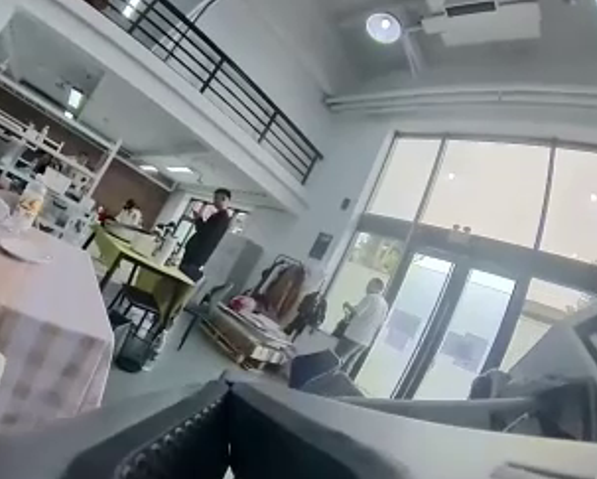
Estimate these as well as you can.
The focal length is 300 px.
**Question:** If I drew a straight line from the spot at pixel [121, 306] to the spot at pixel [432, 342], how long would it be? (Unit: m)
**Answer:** roughly 3.63 m

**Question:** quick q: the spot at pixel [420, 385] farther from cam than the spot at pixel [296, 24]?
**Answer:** no

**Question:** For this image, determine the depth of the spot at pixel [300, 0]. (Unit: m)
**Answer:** roughly 4.32 m

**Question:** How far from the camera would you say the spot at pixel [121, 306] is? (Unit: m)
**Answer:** roughly 1.94 m

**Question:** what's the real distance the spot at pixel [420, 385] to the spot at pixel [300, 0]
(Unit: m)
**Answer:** roughly 6.06 m

